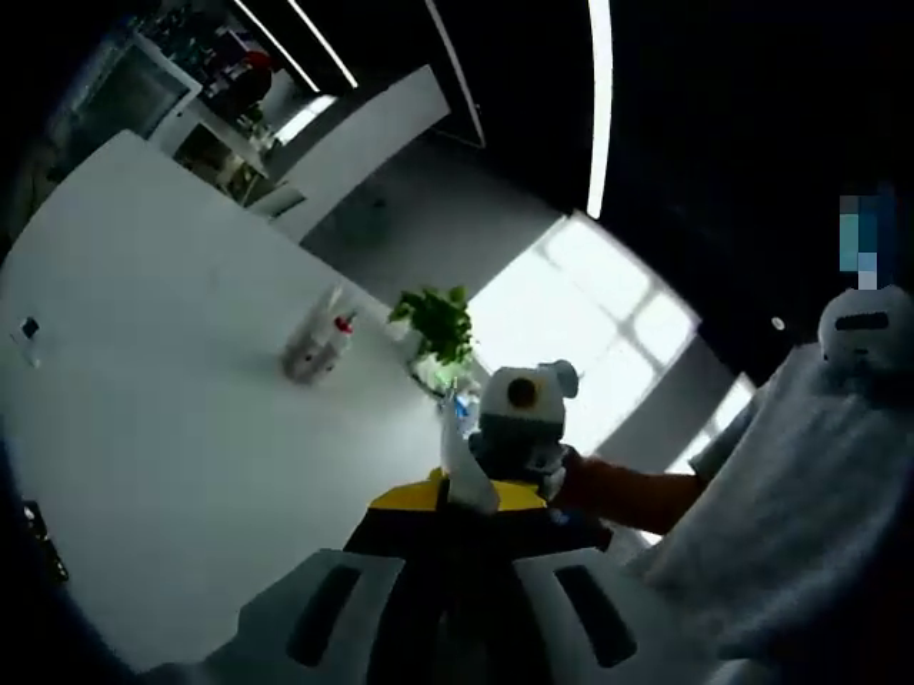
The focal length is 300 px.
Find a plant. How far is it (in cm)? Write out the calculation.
Pixel: (436, 314)
Edge pixels: (429, 288), (429, 353)
Span in the image = 353 - 288 = 65 px
Actual span ≈ 28.5 cm
Depth = focal length * actual span / span in the image = 300 * 28.5 / 65 = 131.5 cm
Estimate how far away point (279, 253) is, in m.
0.859
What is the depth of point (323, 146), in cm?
212.4
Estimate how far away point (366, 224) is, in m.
3.268
